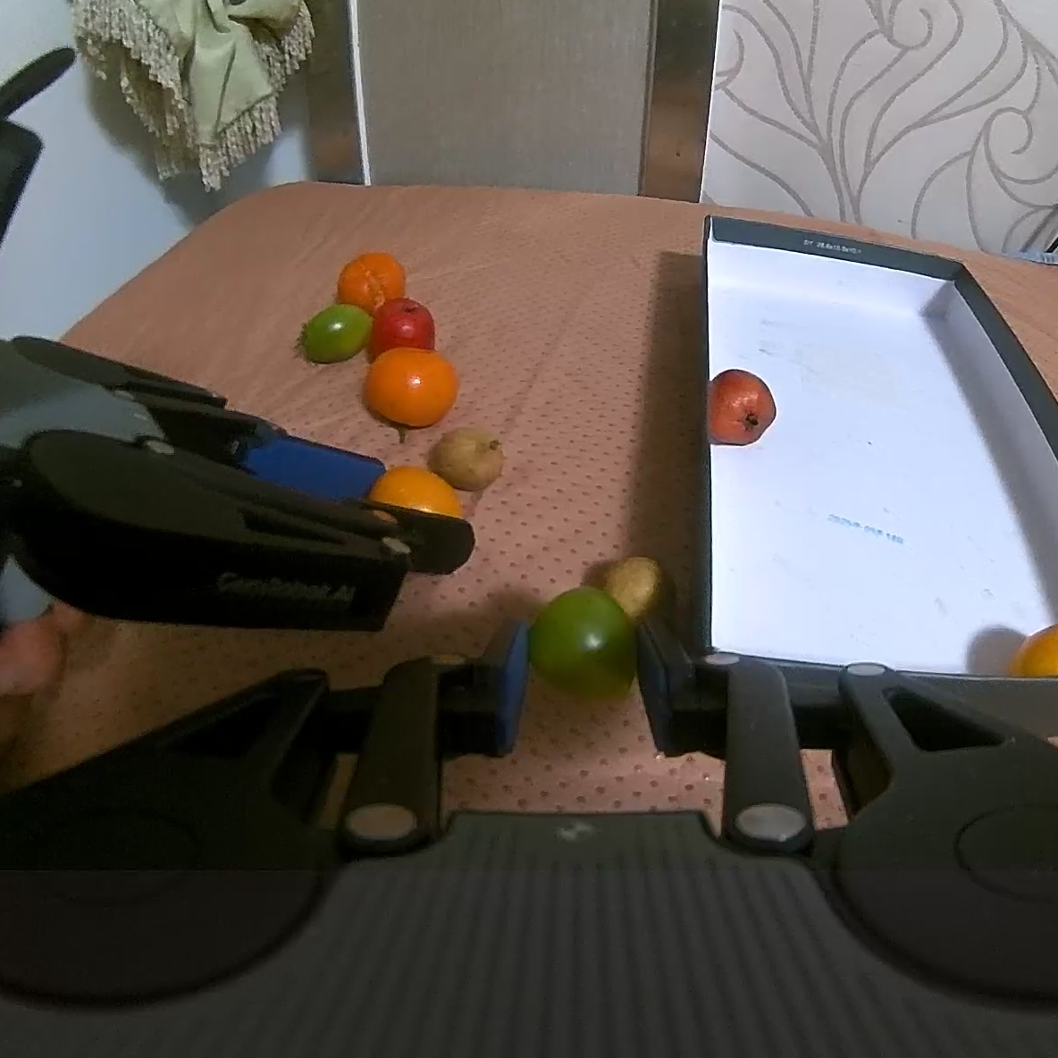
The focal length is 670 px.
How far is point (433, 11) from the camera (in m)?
0.489
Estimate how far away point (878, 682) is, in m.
0.084
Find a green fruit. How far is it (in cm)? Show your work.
Location: (579, 639)
Edges: (582, 587), (582, 696)
Size in pixels = 696 - 587 = 109 px
Actual size ≈ 2.5 cm
Distance from the camera = focal length · actual size / size in pixels = 670 · 2.5 / 109 = 15.4 cm
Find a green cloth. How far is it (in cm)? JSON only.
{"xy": [192, 14], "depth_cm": 39.2}
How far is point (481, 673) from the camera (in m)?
0.103
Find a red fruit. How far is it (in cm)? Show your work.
Location: (738, 401)
Edges: (741, 370), (741, 444)
Size in pixels = 444 - 370 = 74 px
Actual size ≈ 3.1 cm
Distance from the camera = focal length · actual size / size in pixels = 670 · 3.1 / 74 = 28.1 cm
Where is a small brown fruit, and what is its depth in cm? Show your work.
Location: (466, 457)
Edges: (443, 437), (496, 478)
Size in pixels = √((496 - 443)² + (478 - 437)²) = 67 px
Actual size ≈ 2.6 cm
Distance from the camera = focal length · actual size / size in pixels = 670 · 2.6 / 67 = 26.0 cm
